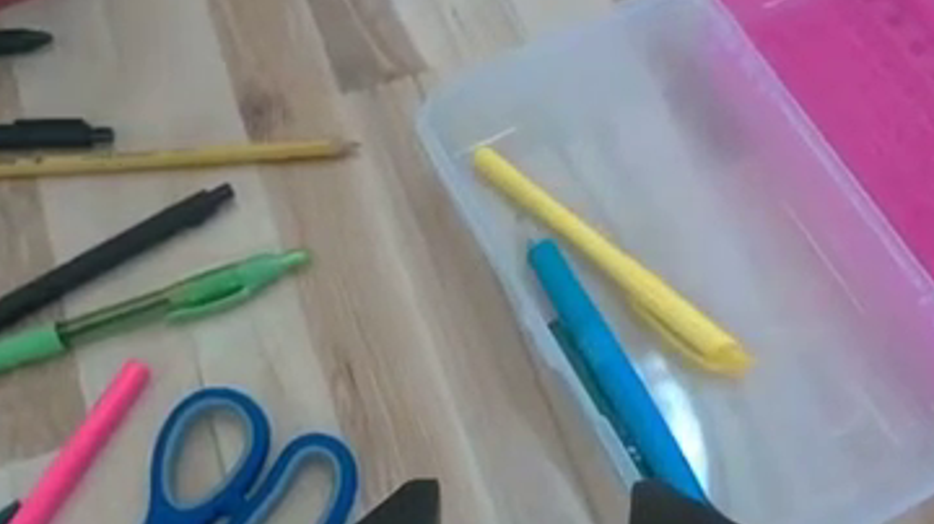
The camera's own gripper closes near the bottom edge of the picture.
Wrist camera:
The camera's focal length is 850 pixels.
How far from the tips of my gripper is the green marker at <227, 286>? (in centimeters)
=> Around 24.2 centimeters to the green marker at <227, 286>.
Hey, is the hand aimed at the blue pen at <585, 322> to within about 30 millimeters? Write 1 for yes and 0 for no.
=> 0
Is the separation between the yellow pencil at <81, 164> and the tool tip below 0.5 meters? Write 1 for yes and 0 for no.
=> 1
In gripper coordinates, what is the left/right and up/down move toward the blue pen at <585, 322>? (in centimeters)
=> To line the gripper up with the blue pen at <585, 322> in its own frame, it should move 3.7 centimeters to the right and 3.9 centimeters down.
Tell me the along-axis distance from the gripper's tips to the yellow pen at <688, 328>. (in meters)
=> 0.206 meters in the pointing direction.
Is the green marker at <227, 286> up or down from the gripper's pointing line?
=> It's down.
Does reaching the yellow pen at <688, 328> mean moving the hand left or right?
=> Right, I think.
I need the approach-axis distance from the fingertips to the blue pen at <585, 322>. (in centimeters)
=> 20.6 centimeters or so.
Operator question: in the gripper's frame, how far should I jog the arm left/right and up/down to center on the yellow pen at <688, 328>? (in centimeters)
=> Move 7.6 centimeters to the right and 4.1 centimeters down.
